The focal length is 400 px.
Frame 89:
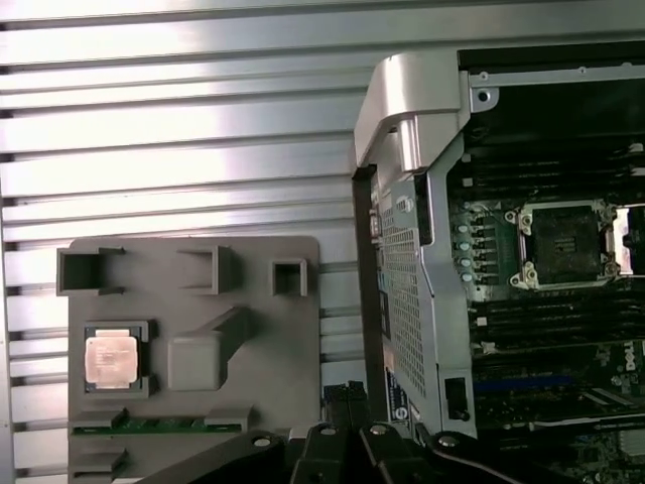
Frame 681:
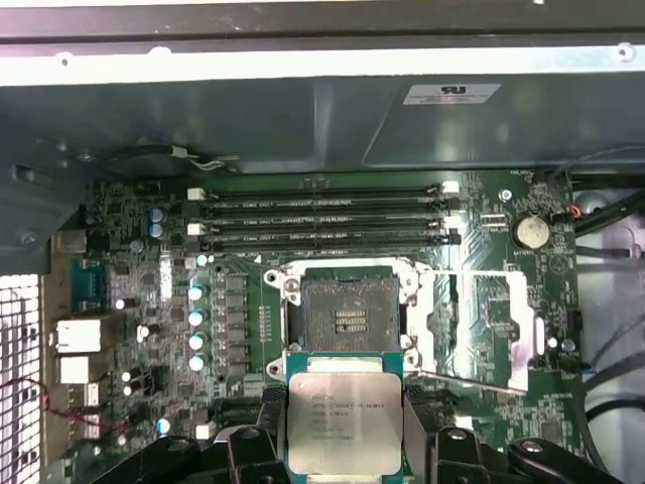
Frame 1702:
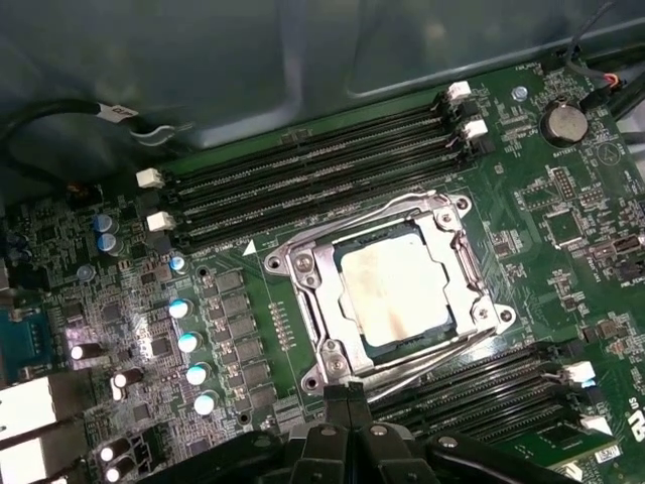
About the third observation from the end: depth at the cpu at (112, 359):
33.1 cm
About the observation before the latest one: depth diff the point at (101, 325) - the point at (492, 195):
-3.5 cm
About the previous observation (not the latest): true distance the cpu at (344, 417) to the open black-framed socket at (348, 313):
9.5 cm
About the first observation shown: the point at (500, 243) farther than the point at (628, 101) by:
9.7 cm
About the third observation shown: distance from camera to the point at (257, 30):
13.4 cm
